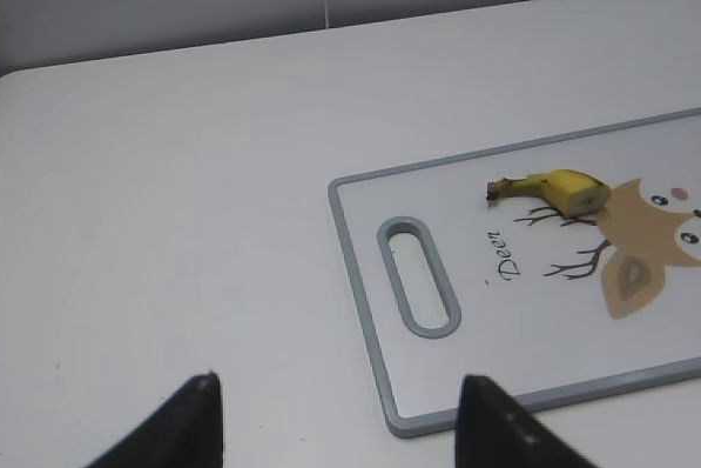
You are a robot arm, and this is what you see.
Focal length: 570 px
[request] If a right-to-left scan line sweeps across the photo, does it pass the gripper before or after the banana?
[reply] after
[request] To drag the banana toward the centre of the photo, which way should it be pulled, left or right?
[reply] left
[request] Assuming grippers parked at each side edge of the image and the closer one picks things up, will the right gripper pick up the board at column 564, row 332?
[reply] yes
